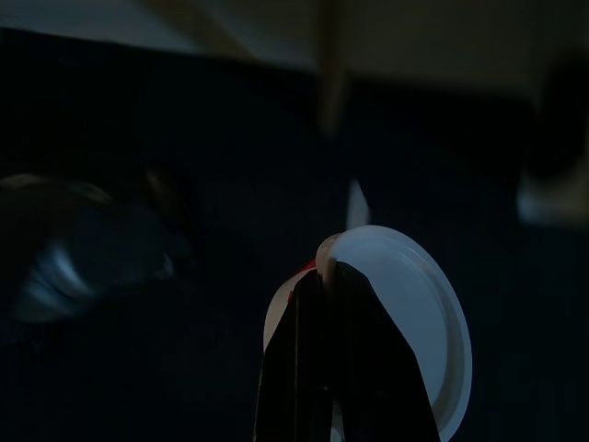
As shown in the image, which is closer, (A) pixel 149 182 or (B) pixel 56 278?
(B) pixel 56 278

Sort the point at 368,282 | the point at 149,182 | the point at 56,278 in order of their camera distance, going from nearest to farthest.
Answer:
the point at 368,282 < the point at 56,278 < the point at 149,182

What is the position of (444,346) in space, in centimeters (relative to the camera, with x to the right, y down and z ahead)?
(5.4, 4.7, 13.4)

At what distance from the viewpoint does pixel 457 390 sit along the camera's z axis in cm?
12.5

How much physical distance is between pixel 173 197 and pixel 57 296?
34.1cm

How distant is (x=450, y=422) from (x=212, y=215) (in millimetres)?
498

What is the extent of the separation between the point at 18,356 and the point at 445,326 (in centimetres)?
63.9

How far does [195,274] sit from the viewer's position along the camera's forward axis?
573 mm

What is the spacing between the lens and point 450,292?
0.14m

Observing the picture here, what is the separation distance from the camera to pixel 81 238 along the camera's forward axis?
24.4cm

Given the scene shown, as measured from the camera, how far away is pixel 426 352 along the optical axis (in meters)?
0.13

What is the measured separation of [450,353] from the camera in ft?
0.44

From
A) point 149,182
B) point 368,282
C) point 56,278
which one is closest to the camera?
point 368,282

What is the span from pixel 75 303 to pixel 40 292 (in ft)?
0.08

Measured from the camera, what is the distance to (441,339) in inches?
5.28

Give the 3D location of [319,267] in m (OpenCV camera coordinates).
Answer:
(0.007, 0.014, 0.103)

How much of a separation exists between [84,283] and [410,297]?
8.49 inches

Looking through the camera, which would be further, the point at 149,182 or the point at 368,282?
the point at 149,182

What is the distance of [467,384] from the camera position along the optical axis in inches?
5.33

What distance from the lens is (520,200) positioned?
63.5cm

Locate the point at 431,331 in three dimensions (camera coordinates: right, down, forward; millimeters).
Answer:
(49, 41, 133)
